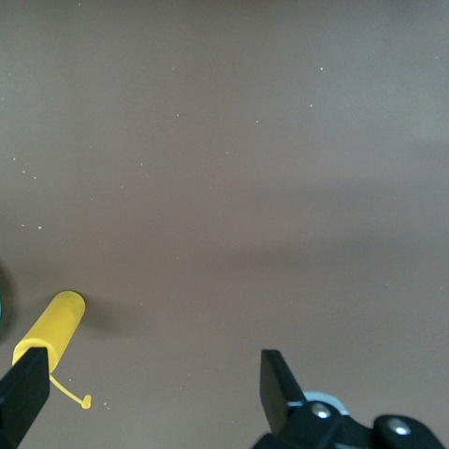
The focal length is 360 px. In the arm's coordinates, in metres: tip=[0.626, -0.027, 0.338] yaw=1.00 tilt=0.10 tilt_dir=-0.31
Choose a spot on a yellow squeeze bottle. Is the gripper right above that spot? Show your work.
Yellow squeeze bottle: pixel (51, 332)
Going straight down, the gripper lands at: (165, 219)
Offset right in the picture ≈ -0.129 m
Offset up in the picture ≈ -0.109 m
Picture right, in the arm's axes = (cos(yaw), sin(yaw)) = (cos(1.00), sin(1.00)) = (0.540, 0.841)
Picture up, in the arm's axes = (-sin(yaw), cos(yaw)) = (-0.841, 0.540)
Move = offset right * picture right + offset up * picture up = -0.129 * (0.540, 0.841) + (-0.109) * (-0.841, 0.540) = (0.022, -0.167) m
Target = tip + move = (0.626, -0.027) + (0.022, -0.167) = (0.648, -0.194) m
Length of the move = sqrt(0.022^2 + (-0.167)^2) = 0.168 m
Lined up (within 0.02 m)? 0.168 >= 0.02, so no
